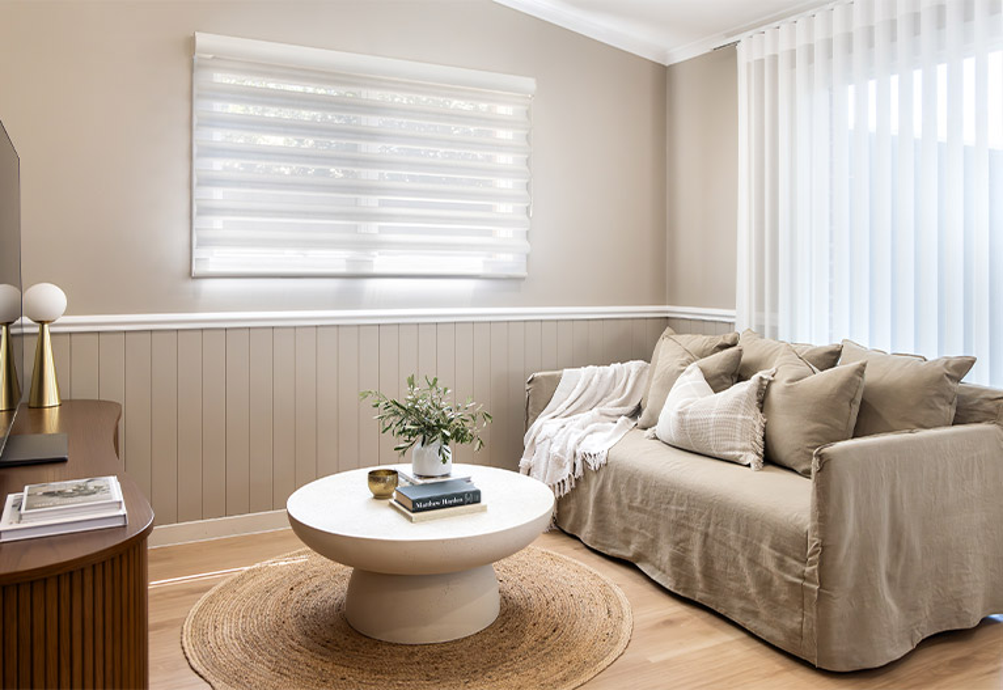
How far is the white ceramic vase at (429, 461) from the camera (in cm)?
260.9
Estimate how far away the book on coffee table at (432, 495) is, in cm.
241.8
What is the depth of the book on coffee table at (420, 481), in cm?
259.0
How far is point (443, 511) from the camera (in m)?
2.396
